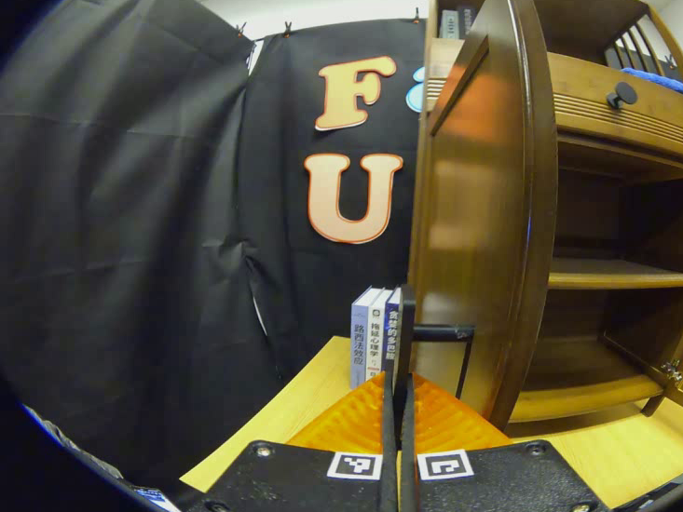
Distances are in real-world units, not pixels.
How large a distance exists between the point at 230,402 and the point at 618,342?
1294mm

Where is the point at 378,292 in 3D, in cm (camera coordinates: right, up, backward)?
(8.7, -10.1, -70.9)

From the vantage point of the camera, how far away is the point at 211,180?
3.095 feet

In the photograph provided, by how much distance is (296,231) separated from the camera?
3.484 ft

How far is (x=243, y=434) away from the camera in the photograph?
42.8cm

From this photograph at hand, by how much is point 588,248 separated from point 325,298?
0.867 meters

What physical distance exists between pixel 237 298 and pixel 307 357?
0.388m

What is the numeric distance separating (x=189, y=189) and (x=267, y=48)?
0.800 m

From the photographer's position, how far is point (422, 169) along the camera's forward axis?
35.8 cm

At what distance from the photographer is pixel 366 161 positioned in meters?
0.904

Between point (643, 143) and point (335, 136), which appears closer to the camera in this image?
point (643, 143)

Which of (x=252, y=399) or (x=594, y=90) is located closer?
(x=594, y=90)

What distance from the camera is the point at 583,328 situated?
62.2 cm

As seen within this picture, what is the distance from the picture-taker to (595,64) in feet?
0.759

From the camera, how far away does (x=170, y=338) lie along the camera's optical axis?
2.650 feet

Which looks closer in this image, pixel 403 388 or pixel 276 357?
pixel 403 388

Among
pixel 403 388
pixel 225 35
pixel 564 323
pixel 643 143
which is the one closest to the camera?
pixel 403 388

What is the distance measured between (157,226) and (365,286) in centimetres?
70.2

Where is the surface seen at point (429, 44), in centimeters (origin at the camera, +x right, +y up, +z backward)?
(11.0, 34.9, -31.5)

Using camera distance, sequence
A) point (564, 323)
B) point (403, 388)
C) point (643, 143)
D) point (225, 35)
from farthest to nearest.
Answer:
1. point (225, 35)
2. point (564, 323)
3. point (643, 143)
4. point (403, 388)

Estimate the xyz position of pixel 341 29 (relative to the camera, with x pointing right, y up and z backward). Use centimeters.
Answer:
(-6.2, 102.8, -88.1)

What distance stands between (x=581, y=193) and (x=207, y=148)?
45.74 inches

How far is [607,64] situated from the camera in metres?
0.442
